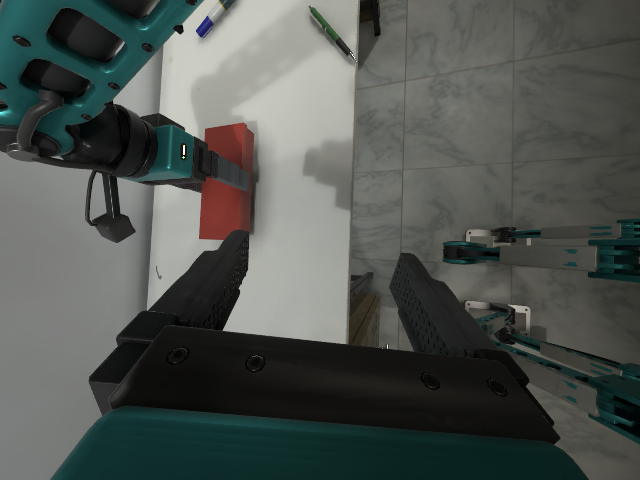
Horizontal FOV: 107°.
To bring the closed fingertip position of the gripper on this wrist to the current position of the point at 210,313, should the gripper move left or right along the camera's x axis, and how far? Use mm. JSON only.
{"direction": "left", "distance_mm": 46}

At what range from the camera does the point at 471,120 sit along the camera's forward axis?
3.155 feet

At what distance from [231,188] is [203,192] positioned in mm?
56

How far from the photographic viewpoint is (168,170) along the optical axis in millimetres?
246

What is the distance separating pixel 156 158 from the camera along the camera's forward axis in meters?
0.248

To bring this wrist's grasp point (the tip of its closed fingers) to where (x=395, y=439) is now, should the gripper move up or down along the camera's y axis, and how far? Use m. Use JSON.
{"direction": "down", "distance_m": 0.025}

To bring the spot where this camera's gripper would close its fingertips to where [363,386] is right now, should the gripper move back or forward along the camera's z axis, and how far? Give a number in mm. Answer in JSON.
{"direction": "back", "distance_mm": 98}

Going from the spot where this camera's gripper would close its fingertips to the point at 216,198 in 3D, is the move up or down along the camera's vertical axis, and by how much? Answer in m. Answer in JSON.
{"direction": "up", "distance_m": 0.080}

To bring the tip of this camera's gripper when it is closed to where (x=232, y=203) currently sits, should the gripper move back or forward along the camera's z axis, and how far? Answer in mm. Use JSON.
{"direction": "forward", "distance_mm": 215}

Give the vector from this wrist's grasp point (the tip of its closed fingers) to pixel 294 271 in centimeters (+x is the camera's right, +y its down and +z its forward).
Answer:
(-4.4, 3.8, 23.3)

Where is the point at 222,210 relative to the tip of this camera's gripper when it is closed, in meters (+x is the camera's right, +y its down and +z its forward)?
(-0.157, -0.060, 0.221)

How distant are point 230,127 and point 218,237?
17.6 centimetres

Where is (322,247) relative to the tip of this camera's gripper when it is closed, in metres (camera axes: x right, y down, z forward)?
(0.002, -0.002, 0.220)

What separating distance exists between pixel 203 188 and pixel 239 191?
7.2 cm

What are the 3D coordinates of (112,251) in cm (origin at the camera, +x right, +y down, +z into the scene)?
(-38.7, 2.1, 44.0)

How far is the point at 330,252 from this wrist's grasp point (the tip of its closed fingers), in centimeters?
21.6

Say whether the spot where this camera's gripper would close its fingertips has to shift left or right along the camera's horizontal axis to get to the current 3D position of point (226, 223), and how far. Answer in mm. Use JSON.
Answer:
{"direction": "left", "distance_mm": 149}

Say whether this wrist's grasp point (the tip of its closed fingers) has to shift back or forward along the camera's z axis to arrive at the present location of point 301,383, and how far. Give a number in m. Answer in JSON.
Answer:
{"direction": "back", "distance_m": 0.100}

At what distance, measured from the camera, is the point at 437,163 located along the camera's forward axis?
995 mm

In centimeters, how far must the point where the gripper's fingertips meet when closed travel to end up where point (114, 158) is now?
22.7
